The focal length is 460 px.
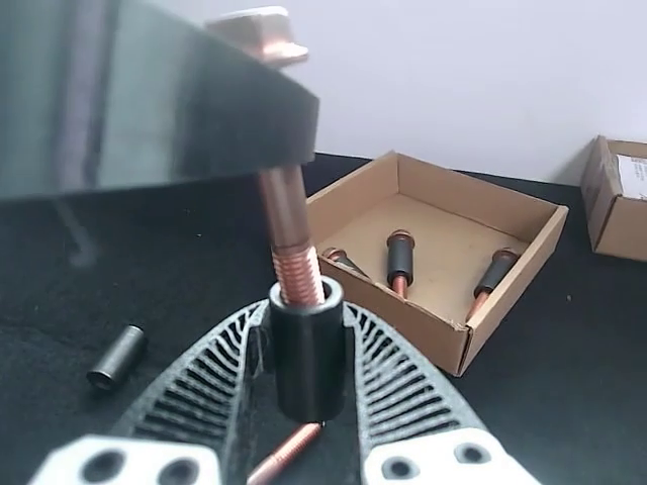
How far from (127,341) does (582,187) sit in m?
0.41

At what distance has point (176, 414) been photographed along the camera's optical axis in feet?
0.29

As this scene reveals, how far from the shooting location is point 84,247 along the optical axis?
0.43 meters

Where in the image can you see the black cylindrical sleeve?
[308,373]

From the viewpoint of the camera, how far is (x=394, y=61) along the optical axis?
433 mm

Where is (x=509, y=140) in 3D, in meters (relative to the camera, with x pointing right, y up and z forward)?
(0.179, 0.092, 0.439)

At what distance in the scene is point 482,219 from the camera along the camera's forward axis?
39.4 cm

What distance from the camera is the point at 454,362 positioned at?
0.27 m

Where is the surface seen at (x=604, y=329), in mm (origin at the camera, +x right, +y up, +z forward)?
(186, -61, 302)

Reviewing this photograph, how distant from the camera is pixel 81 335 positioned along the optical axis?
336 mm

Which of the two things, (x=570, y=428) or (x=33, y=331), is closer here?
(x=570, y=428)

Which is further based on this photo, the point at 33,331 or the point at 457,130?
the point at 457,130

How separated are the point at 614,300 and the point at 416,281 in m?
0.14

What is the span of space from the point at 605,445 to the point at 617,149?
0.28 meters

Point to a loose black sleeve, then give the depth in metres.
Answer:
(116,356), 0.293 metres

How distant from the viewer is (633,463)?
0.750 feet

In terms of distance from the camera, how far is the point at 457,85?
42.7cm

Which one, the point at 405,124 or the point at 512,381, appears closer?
the point at 512,381
